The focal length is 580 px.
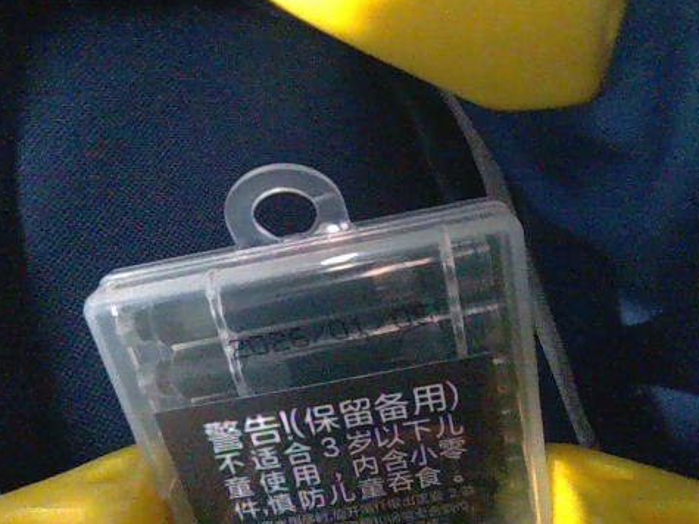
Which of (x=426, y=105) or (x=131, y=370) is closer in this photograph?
(x=131, y=370)

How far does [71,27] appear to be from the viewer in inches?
5.28

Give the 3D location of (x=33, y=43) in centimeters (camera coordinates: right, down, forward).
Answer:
(-7.2, -5.0, 13.1)

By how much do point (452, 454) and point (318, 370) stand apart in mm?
21

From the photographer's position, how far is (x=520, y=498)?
0.077 meters

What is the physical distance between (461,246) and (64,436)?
0.313ft

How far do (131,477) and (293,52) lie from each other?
4.27 inches

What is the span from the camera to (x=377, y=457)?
0.245ft

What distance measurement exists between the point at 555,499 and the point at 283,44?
0.391ft

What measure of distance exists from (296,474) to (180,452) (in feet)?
0.050

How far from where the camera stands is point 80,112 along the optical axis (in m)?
0.130

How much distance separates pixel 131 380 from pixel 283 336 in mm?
20

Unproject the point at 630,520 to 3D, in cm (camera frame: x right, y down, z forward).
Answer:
(3.2, 2.9, 6.6)

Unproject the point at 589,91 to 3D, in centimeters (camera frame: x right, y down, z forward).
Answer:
(2.9, -2.0, 7.0)

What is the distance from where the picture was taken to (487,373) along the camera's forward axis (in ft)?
0.236

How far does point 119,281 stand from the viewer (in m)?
0.070

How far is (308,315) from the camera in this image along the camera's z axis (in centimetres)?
6.9

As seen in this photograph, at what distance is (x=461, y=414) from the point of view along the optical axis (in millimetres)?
73

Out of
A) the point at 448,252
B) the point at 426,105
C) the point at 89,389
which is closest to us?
the point at 448,252

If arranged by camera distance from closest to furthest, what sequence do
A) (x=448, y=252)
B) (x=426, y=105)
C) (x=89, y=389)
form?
(x=448, y=252)
(x=89, y=389)
(x=426, y=105)

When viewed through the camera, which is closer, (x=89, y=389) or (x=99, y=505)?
(x=99, y=505)

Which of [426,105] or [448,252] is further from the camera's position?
[426,105]

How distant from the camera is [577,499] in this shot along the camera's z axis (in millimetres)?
75
